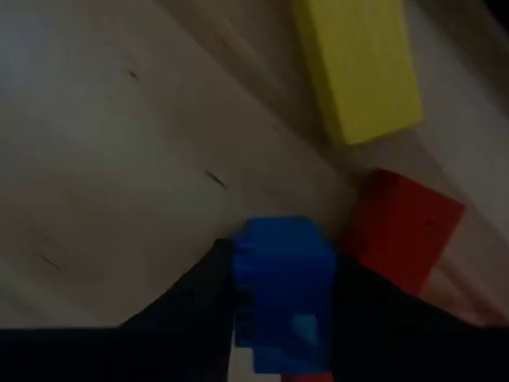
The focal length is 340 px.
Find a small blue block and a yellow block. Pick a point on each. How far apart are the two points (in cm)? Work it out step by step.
Small blue block: at (283, 266), depth ≈ 8.0 cm
Yellow block: at (357, 64), depth ≈ 9.0 cm
Offset in the image plane ≈ 5.5 cm
Depth offset = 9.0 − 8.0 = 1.0 cm
Total distance = √(offset in the image plane² + depth offset²) = √(5.5² + 1.0²) = 5.6 cm
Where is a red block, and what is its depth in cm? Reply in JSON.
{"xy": [407, 225], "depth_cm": 10.1}
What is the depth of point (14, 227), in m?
0.10
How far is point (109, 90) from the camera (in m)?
0.10
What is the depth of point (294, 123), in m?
0.10
